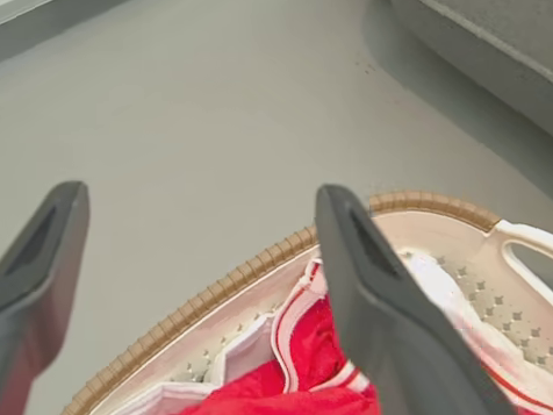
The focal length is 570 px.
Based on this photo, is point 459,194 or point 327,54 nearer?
point 459,194

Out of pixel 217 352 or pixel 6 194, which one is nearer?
pixel 217 352

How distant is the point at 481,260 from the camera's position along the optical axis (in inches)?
13.84

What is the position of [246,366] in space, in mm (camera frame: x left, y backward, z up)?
(17, -343, -93)

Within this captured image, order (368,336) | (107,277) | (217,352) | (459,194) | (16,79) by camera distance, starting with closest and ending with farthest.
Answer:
(368,336)
(217,352)
(107,277)
(459,194)
(16,79)

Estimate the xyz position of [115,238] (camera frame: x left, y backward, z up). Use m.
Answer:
(0.140, -0.488, -0.027)

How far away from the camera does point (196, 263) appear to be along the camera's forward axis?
0.48 m

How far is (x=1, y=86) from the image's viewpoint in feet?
1.90

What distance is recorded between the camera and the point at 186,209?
1.658 feet

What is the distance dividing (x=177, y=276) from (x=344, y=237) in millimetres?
391

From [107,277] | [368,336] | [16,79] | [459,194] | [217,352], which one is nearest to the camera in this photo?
[368,336]

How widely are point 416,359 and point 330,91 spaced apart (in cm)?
52.7

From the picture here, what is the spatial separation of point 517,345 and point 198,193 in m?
0.28

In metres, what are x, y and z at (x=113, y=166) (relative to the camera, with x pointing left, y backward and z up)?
(0.154, -0.526, 0.039)

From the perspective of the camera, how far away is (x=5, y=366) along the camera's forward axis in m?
0.07

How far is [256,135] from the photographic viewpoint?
0.55m

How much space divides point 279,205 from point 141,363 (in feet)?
0.80

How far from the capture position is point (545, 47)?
17.17 inches

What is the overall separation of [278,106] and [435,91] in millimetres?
156

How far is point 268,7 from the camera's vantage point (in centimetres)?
64.7

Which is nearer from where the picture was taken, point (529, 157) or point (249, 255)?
point (249, 255)

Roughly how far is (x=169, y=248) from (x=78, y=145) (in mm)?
150

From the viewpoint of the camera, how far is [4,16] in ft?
1.80
